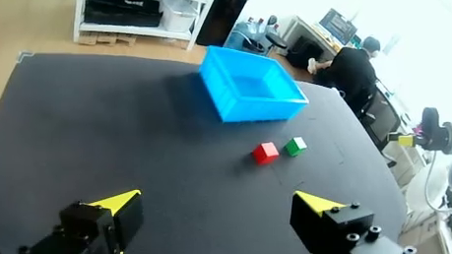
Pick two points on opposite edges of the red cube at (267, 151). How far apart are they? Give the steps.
Physical span ≈ 4.4 cm
Edge pixels: (257, 161), (274, 145)
Apparent span = √((274 − 257)² + (161 − 145)²) = 23 px
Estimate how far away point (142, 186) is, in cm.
25.6
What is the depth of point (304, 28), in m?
2.651
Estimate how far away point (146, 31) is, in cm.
162.4
